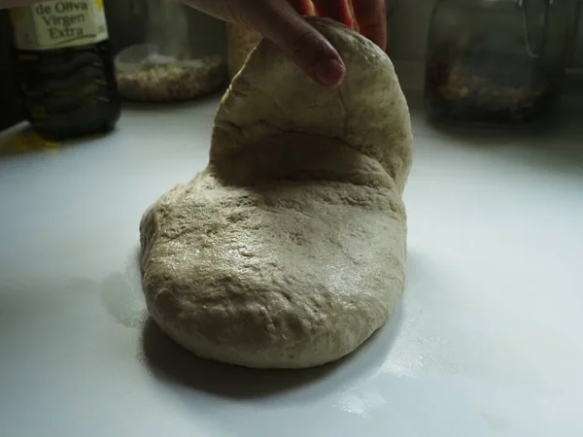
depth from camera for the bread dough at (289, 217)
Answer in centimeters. Around 59.4 centimeters.
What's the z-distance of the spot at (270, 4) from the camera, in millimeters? Approximately 598 millimeters.
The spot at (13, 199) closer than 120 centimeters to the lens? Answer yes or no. Yes.
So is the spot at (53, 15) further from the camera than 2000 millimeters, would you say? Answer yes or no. No.
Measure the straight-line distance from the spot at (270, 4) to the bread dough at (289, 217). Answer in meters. Around 0.133 meters, point to point.
